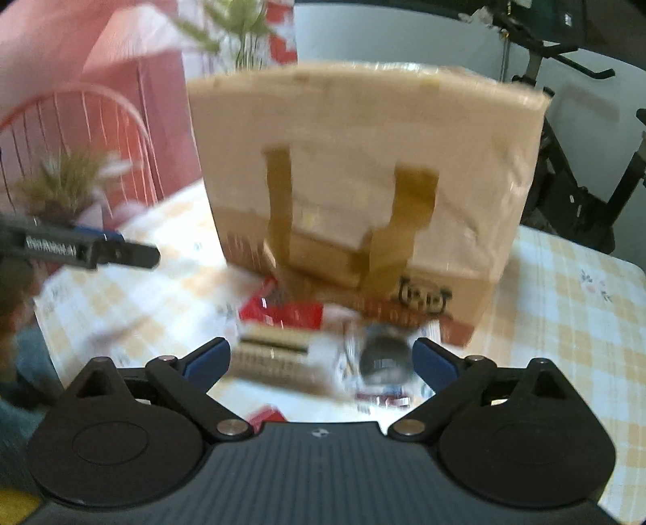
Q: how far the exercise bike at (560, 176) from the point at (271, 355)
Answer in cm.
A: 118.9 centimeters.
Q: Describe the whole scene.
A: A large brown paper bag lies on its side on a table with a checked cloth, with several small packets in front of its opening. A black gripper reaches in from the bottom edge, and part of another dark device shows at the left. Behind the table are a pinkish backdrop with a chair and plants, and what looks like black exercise equipment against a pale wall.
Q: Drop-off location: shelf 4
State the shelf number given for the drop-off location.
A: The drop-off location is shelf 4.
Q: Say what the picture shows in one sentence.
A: A black gripper faces a brown paper bag and some small packets on a table covered with a checked cloth.
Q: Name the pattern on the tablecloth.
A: Pale yellow and white checks
